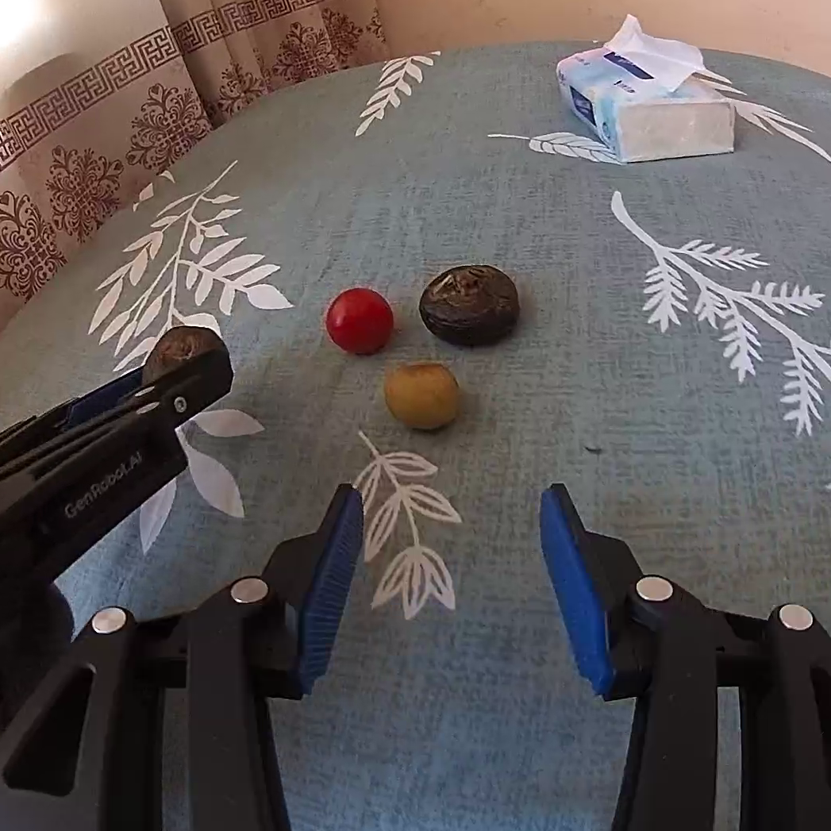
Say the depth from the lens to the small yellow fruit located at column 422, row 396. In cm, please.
17 centimeters from the camera.

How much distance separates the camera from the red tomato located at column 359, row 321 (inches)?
8 inches.

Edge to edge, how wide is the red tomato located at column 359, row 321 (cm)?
That'd be about 3 centimeters.

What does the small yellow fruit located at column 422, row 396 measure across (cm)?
About 3 centimeters.

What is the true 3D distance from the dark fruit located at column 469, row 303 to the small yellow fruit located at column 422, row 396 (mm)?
About 47 millimeters.

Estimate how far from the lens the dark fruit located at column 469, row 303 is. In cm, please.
20 centimeters, roughly.

